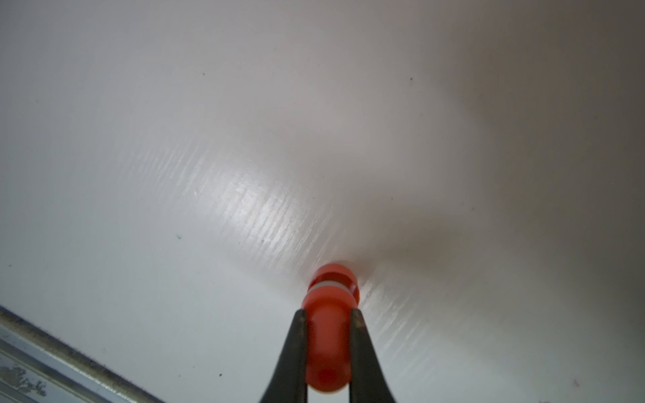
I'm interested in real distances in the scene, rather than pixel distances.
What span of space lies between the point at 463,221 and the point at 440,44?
0.247 ft

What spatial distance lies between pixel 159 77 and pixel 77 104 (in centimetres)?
4.2

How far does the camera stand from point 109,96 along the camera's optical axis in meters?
0.103

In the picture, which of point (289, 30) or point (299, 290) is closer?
point (289, 30)

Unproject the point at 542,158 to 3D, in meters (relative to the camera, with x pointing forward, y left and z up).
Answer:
(0.103, -0.099, 0.017)

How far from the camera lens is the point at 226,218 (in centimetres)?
11.3

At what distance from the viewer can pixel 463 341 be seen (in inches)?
4.83

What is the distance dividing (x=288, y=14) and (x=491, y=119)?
98mm

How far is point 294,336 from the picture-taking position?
0.245 feet

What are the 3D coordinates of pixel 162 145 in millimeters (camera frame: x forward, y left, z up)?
(107, 79, 23)

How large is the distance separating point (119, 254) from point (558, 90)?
0.223 meters

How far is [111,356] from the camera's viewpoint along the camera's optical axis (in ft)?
0.434

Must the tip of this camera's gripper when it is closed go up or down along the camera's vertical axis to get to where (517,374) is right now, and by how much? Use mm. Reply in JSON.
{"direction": "down", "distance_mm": 42}

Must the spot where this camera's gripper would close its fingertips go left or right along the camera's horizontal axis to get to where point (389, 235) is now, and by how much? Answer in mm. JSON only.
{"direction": "right", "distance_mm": 30}

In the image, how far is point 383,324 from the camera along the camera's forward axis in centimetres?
12.3

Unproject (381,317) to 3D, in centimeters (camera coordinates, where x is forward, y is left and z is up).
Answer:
(12.2, -2.9, -6.1)

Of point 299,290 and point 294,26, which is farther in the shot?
point 299,290

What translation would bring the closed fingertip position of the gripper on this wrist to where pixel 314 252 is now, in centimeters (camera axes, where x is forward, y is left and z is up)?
(2.0, 0.7, 2.5)

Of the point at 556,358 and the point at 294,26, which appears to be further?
the point at 556,358

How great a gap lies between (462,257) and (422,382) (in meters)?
0.073

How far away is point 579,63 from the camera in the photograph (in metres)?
0.096

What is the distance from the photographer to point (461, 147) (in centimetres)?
10.4

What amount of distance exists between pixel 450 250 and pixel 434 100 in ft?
0.222

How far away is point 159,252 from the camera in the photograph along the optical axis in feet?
0.386

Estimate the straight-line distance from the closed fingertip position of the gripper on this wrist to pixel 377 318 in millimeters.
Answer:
39
